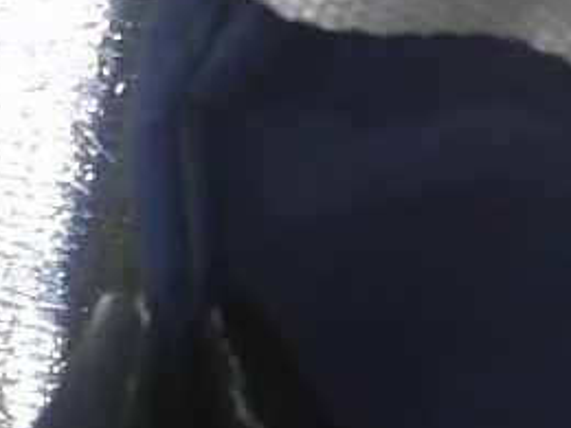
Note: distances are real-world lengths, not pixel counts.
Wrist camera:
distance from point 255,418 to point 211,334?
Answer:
1.6 centimetres
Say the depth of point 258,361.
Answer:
10.0 centimetres
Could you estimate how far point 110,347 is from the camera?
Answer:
10.3 centimetres
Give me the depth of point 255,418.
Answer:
9.2 centimetres
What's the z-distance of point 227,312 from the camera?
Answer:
11.3 centimetres
